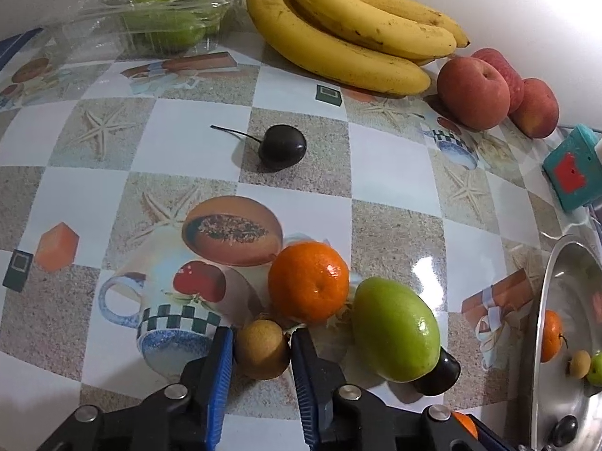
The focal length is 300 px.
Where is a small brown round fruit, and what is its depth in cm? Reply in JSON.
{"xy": [262, 354], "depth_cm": 11.3}
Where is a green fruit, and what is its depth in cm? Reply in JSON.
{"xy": [394, 328], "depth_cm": 11.1}
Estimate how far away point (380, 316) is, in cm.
11.6
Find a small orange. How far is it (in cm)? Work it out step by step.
Location: (308, 282)
Endpoints: (308, 241), (308, 323)
Size in the image = 323 - 241 = 82 px
Physical size ≈ 3.5 cm
Distance = focal length × physical size / size in the image = 300 × 3.5 / 82 = 12.8 cm
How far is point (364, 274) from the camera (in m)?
0.152
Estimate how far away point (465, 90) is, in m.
0.175
